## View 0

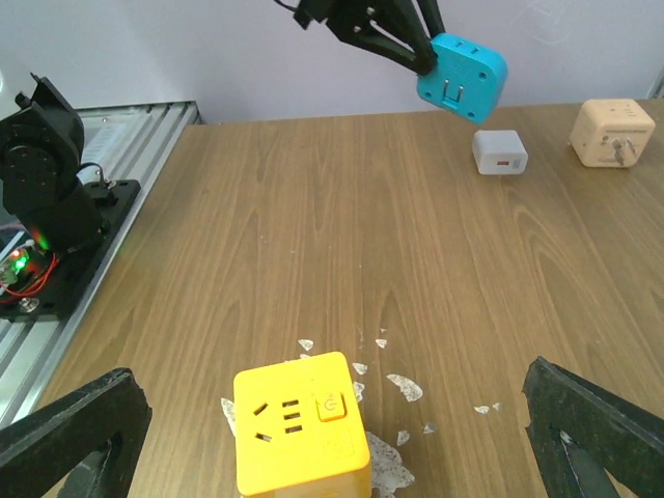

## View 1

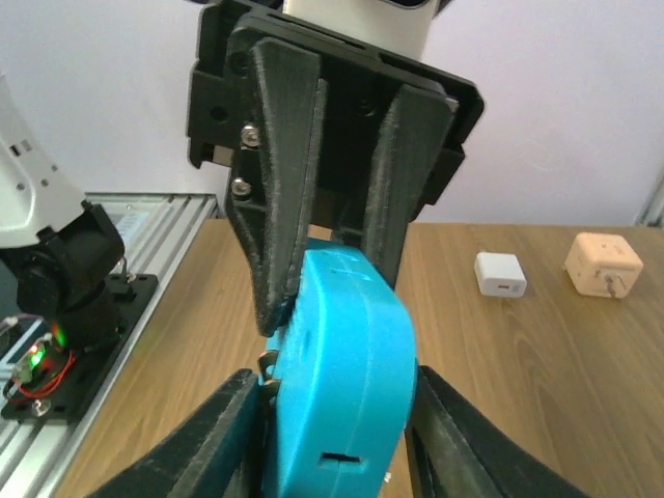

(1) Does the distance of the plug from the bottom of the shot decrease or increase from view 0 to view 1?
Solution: decrease
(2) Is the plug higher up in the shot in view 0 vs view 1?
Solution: yes
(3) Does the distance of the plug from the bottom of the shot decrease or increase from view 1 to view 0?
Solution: increase
